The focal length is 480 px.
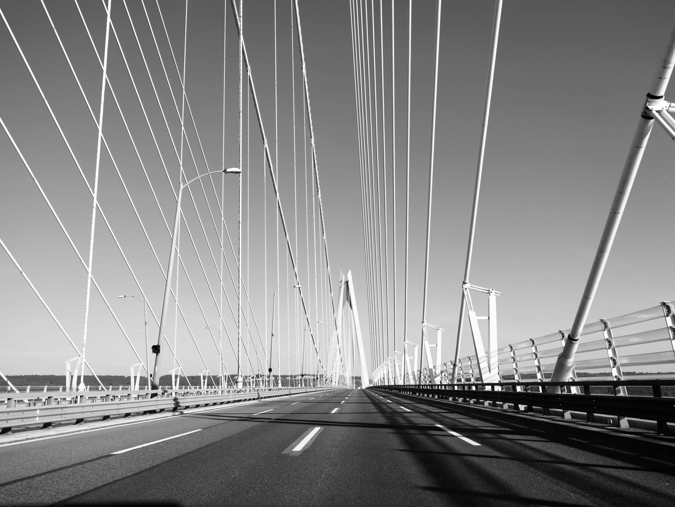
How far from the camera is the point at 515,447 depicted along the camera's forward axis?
21.1 ft

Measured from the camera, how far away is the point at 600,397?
7.83 metres

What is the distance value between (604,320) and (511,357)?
5.51 meters

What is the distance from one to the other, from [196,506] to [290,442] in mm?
3660

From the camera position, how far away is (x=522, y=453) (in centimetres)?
594

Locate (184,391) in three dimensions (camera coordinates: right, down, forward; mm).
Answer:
(-6493, 5856, 20836)

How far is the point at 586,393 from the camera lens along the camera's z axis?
9.28 m

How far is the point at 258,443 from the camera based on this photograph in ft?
24.6

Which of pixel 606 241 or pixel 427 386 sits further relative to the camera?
pixel 427 386

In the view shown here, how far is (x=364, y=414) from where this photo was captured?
1292cm

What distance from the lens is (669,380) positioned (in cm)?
641

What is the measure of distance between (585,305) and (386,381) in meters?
63.1

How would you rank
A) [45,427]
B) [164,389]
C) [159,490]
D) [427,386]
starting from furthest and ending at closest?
[427,386]
[164,389]
[45,427]
[159,490]

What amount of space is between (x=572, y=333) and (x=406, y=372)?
114 feet

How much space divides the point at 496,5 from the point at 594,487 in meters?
10.0

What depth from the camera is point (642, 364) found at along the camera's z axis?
778cm

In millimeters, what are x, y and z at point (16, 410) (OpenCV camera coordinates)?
(-6054, 2954, 9306)

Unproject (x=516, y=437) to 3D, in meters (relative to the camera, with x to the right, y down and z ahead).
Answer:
(2.76, 2.84, 7.41)

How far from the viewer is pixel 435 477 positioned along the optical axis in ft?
15.6

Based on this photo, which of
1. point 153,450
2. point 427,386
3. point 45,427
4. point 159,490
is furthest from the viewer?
point 427,386

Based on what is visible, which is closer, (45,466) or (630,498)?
(630,498)

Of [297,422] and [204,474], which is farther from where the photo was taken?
[297,422]

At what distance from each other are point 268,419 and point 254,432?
10.4ft
